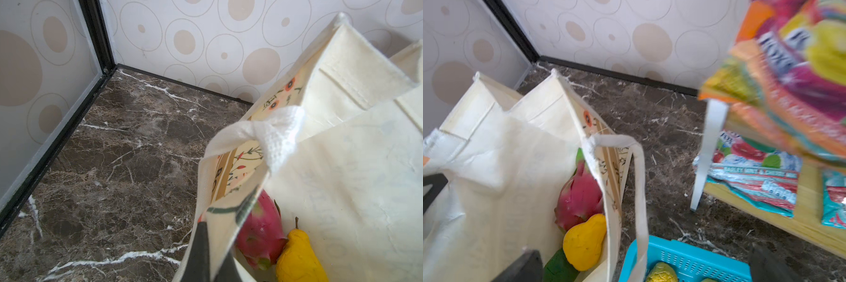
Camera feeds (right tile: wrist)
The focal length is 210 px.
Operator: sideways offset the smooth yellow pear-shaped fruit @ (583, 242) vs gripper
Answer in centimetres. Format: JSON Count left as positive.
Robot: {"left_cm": 10.0}
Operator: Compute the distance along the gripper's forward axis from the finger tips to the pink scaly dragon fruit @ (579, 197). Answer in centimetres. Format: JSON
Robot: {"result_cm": 24.4}
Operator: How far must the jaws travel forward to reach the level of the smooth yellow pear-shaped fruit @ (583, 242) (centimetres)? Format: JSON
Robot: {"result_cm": 18.1}
